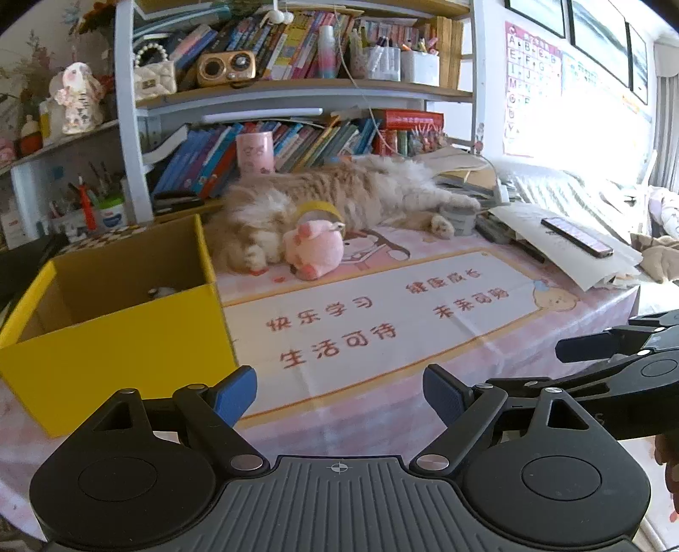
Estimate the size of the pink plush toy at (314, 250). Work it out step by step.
True size ~ 8.5 cm
Opposite edges: (314, 220), (314, 279)
Size in the image = 279 - 220 = 59 px
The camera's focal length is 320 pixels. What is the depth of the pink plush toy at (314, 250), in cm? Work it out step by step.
Distance from the camera = focal length * true size / size in the image = 320 * 8.5 / 59 = 46.1 cm
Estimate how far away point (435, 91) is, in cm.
73.5
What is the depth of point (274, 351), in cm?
33.5
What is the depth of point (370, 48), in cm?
60.6
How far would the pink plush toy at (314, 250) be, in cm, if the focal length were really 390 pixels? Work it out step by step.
Distance from the camera = focal length * true size / size in the image = 390 * 8.5 / 59 = 56.2 cm
